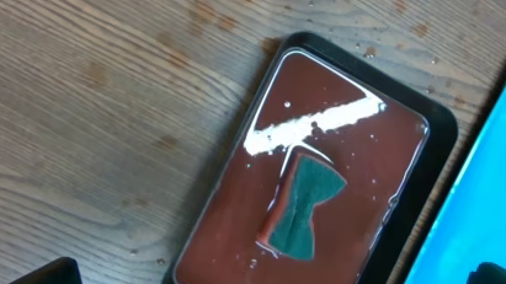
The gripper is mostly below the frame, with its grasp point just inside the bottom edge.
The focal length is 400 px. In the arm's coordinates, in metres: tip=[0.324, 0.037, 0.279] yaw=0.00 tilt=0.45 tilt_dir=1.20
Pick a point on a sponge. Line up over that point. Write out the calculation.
Sponge: pixel (314, 182)
Where the gripper would land: (222, 165)
Gap right in the image ≈ 0.083 m
Gap up in the image ≈ -0.014 m
Image right, in the arm's axes = (cos(yaw), sin(yaw)) = (cos(0.00), sin(0.00)) = (1.000, 0.000)
Image up, in the arm's axes = (-sin(yaw), cos(yaw)) = (0.000, 1.000)
Move = gap right · image right + gap up · image up = 0.083 · (1.000, 0.000) + (-0.014) · (0.000, 1.000) = (0.083, -0.014) m
Goal = tip + move = (0.324, 0.037) + (0.083, -0.014) = (0.407, 0.023) m
Distance to move = √(0.083² + (-0.014)²) = 0.084 m
Lined up before moving (within 0.02 m)? 0.084 ≥ 0.02, so no
